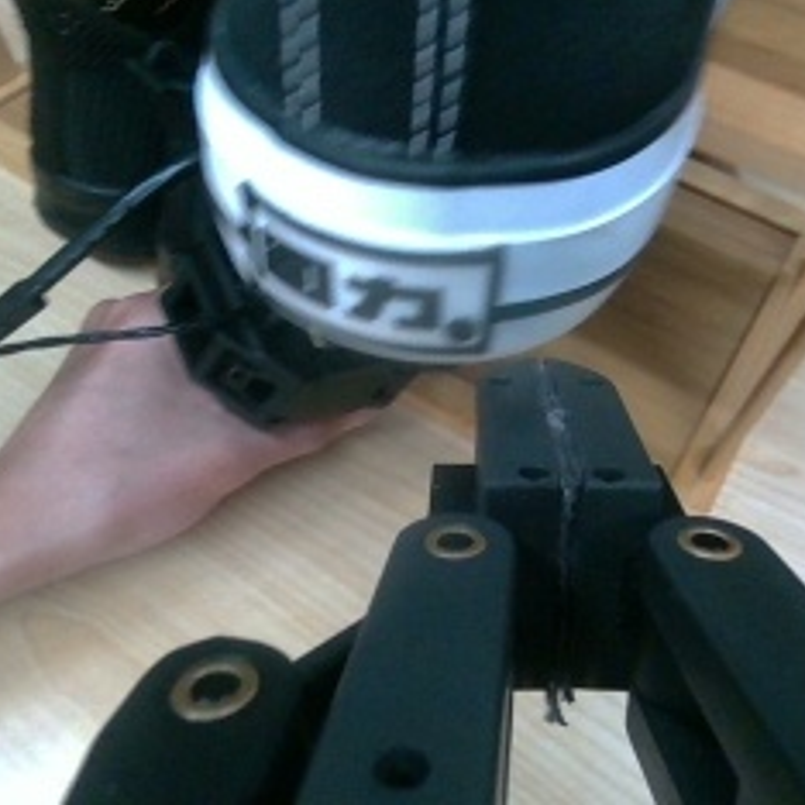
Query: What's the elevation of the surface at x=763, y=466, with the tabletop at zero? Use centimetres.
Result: 0.0 cm
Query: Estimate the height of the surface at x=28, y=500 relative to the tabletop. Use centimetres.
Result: 6.7 cm
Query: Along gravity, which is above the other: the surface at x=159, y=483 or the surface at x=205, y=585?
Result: the surface at x=159, y=483
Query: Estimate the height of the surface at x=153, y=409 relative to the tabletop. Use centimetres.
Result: 7.2 cm
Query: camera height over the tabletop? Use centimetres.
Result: 29.0 cm
